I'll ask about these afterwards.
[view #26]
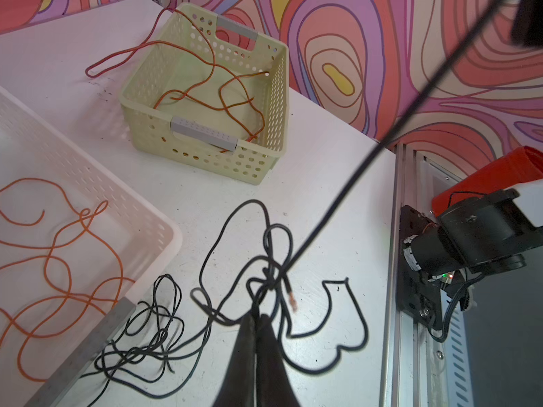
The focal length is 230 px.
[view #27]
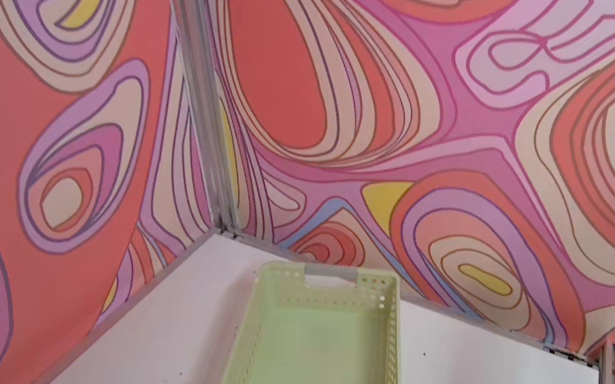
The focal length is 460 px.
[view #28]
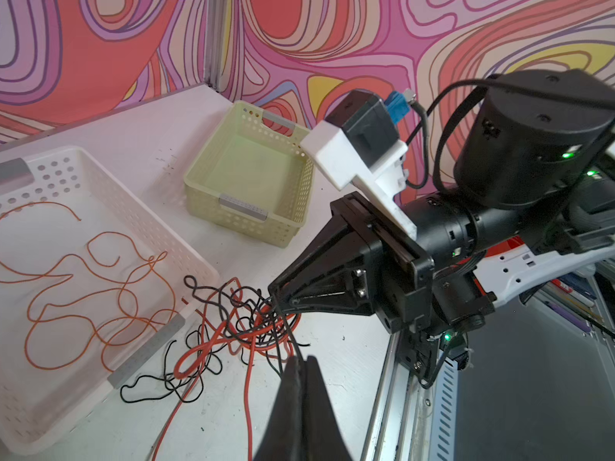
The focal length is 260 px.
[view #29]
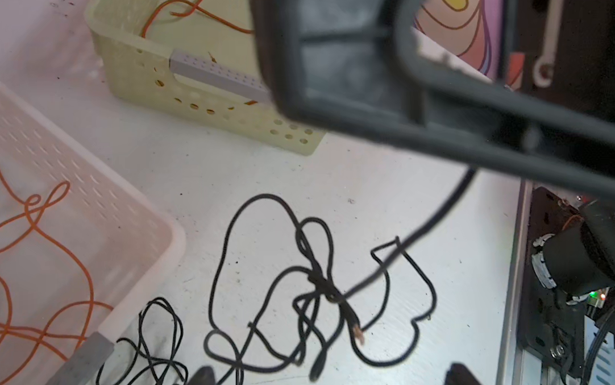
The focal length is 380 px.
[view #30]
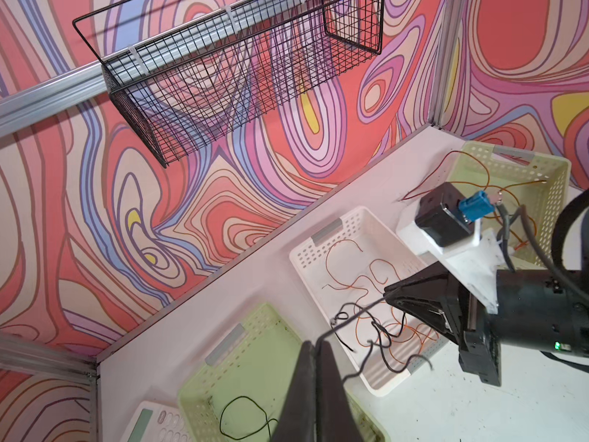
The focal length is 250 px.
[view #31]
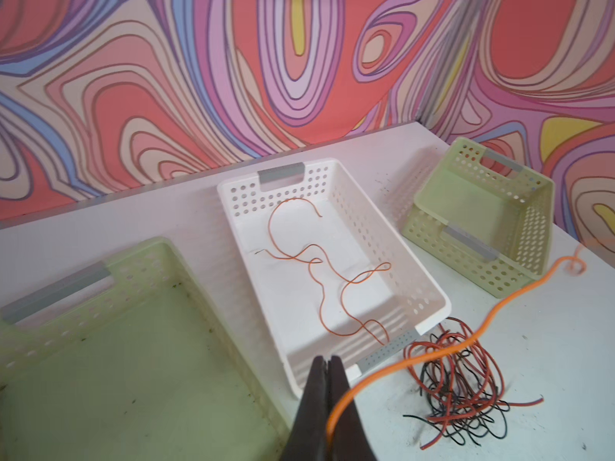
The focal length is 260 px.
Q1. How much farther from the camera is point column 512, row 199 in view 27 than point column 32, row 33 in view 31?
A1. 29.7 cm.

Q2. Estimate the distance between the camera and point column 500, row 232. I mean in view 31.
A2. 50.3 cm.

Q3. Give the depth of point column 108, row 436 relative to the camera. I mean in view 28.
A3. 27.3 cm.

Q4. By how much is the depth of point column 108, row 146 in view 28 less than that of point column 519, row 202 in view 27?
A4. 13.5 cm.

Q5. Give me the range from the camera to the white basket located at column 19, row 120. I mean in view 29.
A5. 24.9 cm.

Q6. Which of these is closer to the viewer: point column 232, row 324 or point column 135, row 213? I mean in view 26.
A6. Point column 135, row 213.

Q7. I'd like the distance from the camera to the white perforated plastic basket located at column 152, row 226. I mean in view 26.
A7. 21.4 cm.

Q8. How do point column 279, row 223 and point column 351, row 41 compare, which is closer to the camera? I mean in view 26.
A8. Point column 279, row 223.

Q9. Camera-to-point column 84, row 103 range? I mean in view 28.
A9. 51.2 cm.

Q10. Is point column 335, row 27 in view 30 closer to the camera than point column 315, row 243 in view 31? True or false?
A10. False.

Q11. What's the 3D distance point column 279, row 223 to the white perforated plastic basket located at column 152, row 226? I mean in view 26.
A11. 18.3 cm.

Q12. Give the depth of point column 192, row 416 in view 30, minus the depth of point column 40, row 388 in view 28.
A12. 15.7 cm.

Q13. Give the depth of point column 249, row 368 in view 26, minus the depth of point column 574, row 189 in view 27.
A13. -50.5 cm.

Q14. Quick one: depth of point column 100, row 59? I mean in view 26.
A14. 37.0 cm.

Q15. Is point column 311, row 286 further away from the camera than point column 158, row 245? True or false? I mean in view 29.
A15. True.

